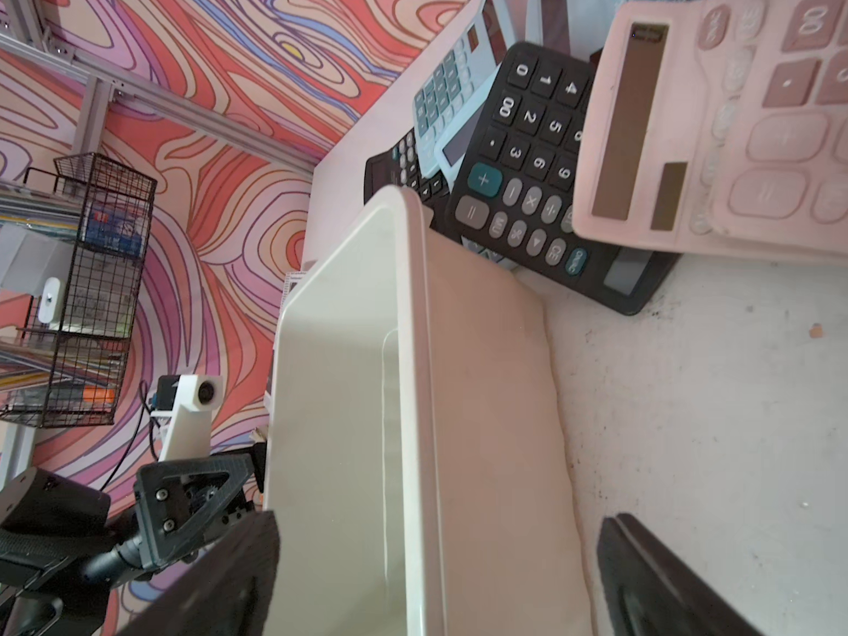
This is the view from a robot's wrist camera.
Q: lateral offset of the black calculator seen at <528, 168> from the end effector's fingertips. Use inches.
right 2.1 in
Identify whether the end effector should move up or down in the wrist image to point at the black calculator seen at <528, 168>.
up
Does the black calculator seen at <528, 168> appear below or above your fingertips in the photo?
above
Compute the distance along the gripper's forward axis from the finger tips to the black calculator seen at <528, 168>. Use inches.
7.8 in
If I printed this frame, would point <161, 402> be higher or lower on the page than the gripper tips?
higher
